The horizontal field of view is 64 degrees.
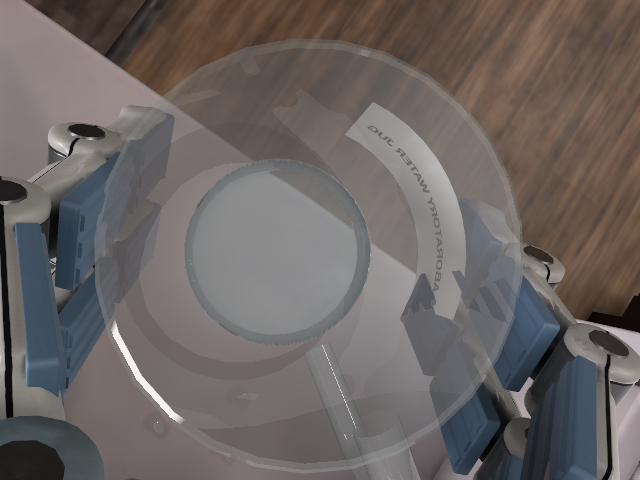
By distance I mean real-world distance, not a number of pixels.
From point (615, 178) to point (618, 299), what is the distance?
12.15 inches

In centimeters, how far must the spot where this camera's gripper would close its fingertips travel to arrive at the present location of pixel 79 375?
22.9

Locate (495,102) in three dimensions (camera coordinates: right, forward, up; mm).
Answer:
(432, 1267, 338)

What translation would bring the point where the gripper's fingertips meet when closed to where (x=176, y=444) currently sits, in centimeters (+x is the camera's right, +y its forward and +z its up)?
(-8.4, 17.1, -12.5)

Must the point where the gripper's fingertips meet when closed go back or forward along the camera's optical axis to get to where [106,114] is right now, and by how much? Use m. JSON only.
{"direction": "forward", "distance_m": 0.168}

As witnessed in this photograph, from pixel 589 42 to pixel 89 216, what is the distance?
1.501m

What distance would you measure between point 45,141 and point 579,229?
1.283m

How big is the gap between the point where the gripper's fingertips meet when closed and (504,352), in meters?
0.062

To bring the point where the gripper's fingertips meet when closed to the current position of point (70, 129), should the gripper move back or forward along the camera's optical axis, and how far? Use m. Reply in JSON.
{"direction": "back", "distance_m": 0.037}

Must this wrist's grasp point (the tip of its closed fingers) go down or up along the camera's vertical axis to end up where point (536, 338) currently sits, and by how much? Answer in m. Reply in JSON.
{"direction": "down", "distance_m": 0.018}

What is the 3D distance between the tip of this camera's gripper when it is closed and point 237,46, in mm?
1130

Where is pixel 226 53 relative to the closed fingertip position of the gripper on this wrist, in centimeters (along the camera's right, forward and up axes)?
(-20.7, 102.0, 42.5)

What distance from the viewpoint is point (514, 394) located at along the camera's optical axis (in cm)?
32.3

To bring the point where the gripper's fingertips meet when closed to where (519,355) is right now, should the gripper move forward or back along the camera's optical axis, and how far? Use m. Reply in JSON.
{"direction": "back", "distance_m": 0.041}

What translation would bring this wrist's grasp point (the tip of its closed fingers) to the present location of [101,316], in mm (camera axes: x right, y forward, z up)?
(-46, -27, -16)

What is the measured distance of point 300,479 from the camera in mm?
332

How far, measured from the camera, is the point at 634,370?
0.096m

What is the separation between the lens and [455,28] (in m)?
1.254

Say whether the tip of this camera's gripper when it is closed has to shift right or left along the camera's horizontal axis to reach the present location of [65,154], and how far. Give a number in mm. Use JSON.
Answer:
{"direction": "left", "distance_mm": 48}

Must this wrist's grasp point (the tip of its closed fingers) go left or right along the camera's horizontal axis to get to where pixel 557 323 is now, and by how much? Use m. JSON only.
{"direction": "right", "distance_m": 0.053}
